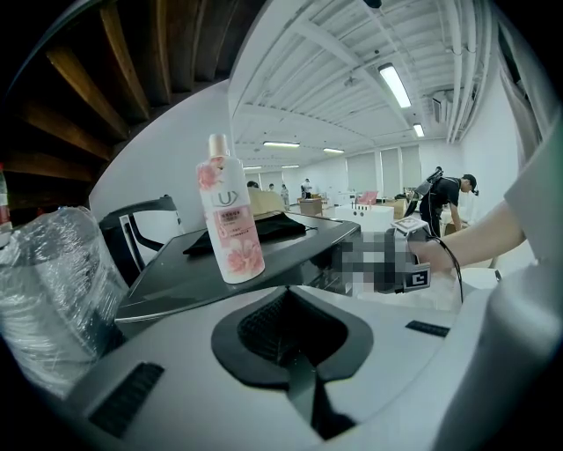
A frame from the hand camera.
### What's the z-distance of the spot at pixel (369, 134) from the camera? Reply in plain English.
The spot at pixel (369, 134) lies at roughly 3.31 m from the camera.

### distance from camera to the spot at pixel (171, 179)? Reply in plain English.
From the viewpoint of this photo, the spot at pixel (171, 179) is 1.07 m away.

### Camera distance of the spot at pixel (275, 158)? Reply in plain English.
The estimated depth of the spot at pixel (275, 158) from the camera is 5.36 m.

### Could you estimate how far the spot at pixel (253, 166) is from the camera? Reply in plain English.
From the lens, the spot at pixel (253, 166) is about 5.17 m away.

